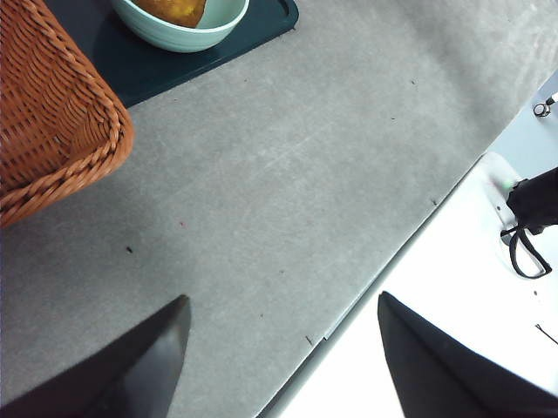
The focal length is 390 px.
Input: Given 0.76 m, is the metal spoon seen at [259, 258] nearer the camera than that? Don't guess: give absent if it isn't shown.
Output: absent
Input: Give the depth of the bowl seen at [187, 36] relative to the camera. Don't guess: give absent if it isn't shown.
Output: About 0.316 m.
